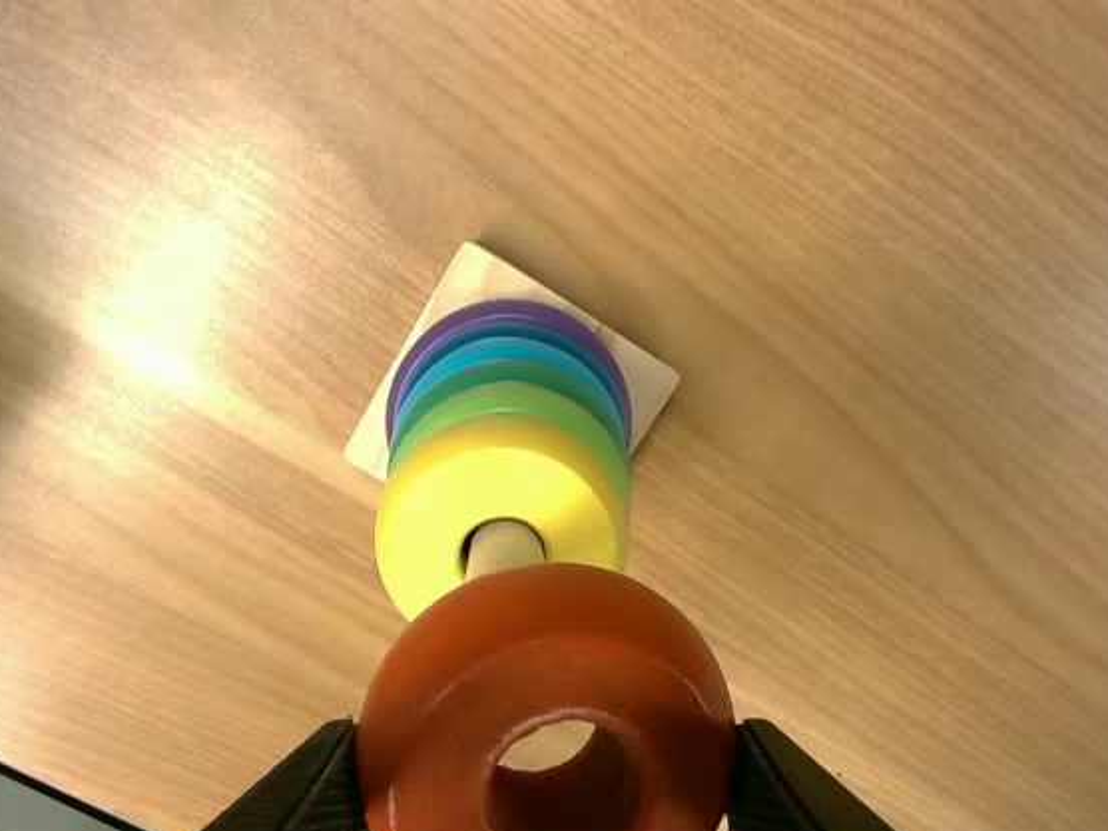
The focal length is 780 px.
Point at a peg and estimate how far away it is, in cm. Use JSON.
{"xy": [503, 545], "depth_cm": 13.6}
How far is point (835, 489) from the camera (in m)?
0.295
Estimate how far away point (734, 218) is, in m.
0.263
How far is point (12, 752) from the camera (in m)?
0.309
